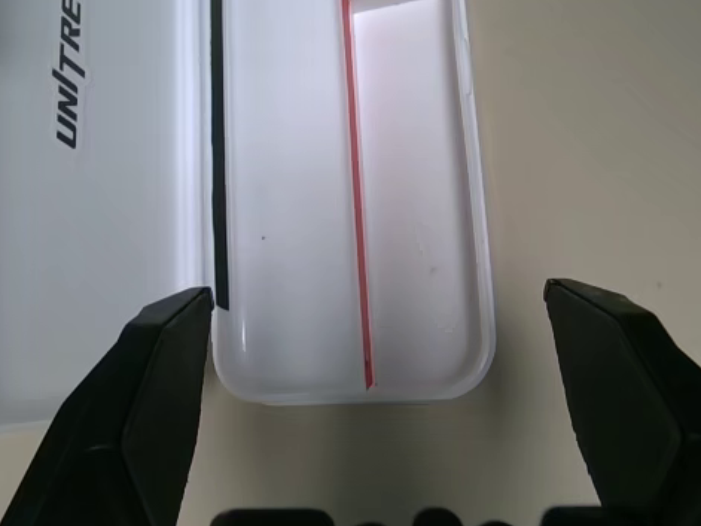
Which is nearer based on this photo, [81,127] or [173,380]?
[173,380]

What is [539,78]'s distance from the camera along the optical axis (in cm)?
19.1

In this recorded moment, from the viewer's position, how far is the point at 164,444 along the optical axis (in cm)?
9.2

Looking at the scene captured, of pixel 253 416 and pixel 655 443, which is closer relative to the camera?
pixel 655 443

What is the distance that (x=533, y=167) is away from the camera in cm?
18.5

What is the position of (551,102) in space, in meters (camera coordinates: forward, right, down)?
(0.188, 0.063, -0.050)

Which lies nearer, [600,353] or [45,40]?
[600,353]

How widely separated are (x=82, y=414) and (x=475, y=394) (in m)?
0.121

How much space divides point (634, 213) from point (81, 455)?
160mm

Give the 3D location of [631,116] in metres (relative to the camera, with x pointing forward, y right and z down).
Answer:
(0.181, 0.085, -0.044)

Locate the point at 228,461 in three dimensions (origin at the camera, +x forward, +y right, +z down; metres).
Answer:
(0.185, -0.039, 0.064)

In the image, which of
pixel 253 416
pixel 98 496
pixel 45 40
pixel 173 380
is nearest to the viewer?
pixel 98 496

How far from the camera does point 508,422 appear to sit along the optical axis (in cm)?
17.0

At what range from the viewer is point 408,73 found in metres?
0.198

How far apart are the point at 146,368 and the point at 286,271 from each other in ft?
0.341

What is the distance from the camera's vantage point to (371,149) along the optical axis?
195mm

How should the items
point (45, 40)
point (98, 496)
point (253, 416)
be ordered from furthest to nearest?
1. point (253, 416)
2. point (45, 40)
3. point (98, 496)

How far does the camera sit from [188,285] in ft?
0.607

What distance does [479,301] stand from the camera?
0.176 metres

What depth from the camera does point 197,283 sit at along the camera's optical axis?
0.610 feet

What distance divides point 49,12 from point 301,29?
3.27 inches

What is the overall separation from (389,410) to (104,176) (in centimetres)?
10.8
